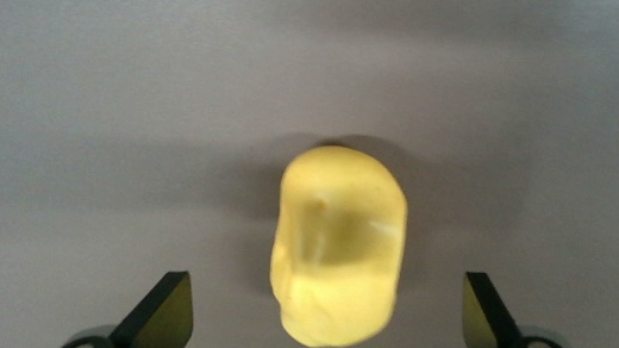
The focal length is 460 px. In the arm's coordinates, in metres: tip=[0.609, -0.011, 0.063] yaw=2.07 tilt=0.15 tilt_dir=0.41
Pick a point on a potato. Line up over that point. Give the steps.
Potato: at (339, 243)
Where the gripper would land: (329, 292)
Error right in the image ≈ 0.004 m
Error up in the image ≈ 0.020 m
Image right, in the arm's axes = (cos(yaw), sin(yaw)) = (cos(2.07), sin(2.07)) = (-0.479, 0.878)
Image up, in the arm's axes = (-sin(yaw), cos(yaw)) = (-0.878, -0.479)
Move = error right × image right + error up × image up = 0.004 × (-0.479, 0.878) + 0.020 × (-0.878, -0.479) = (-0.019, -0.006) m
New position = tip + move = (0.609, -0.011) + (-0.019, -0.006) = (0.590, -0.017) m
Length of the move = √((-0.019)² + (-0.006)²) = 0.01992 m
Already lined up (within 0.02 m)? 0.01992 < 0.02, so yes
